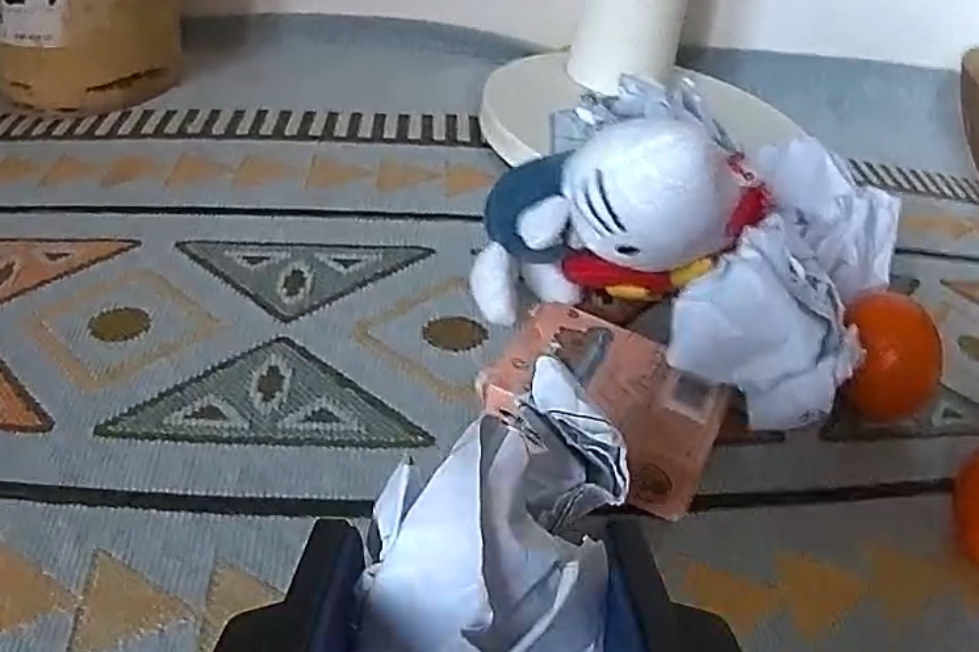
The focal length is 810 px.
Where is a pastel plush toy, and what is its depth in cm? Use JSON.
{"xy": [628, 213], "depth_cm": 19.9}
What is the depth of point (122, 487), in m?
0.179
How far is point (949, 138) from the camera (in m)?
0.418
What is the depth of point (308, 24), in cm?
40.3
